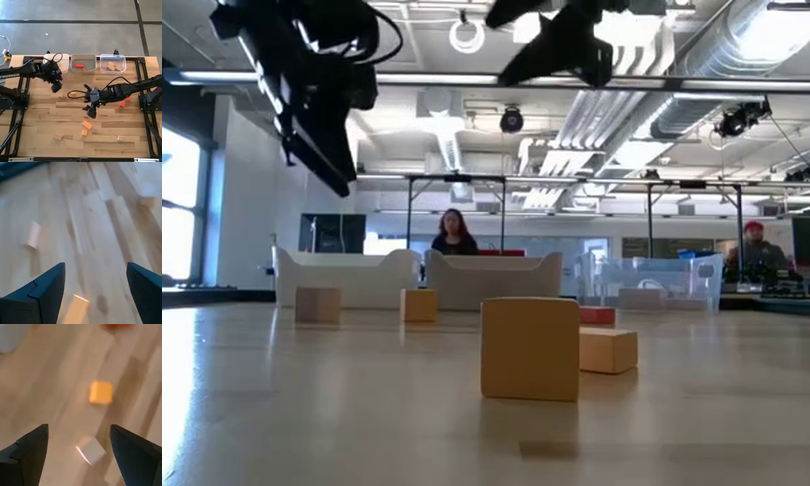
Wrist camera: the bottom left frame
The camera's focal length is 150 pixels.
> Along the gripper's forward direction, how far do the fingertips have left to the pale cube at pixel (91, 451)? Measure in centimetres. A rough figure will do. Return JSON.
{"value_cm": 8}
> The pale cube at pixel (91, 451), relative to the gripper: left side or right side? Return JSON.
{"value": "right"}
